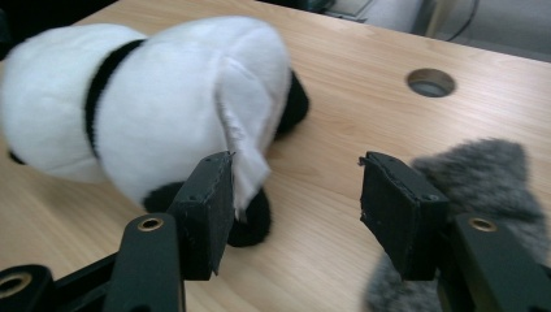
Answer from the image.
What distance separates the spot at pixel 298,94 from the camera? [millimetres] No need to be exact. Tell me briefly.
It's 245 mm away.
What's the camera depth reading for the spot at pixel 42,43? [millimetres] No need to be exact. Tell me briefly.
Depth: 207 mm.
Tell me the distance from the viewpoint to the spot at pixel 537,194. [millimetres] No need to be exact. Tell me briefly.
I'd say 211 mm.
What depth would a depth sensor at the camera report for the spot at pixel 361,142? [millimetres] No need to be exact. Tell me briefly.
Maybe 259 mm.
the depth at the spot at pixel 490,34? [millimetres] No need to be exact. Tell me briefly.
1263 mm.
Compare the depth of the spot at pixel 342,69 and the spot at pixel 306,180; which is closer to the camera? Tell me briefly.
The spot at pixel 306,180 is nearer.
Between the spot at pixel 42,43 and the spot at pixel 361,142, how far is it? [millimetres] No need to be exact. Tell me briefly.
Roughly 266 mm in a straight line.
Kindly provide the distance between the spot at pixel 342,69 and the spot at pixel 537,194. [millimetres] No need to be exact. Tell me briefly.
Approximately 211 mm.
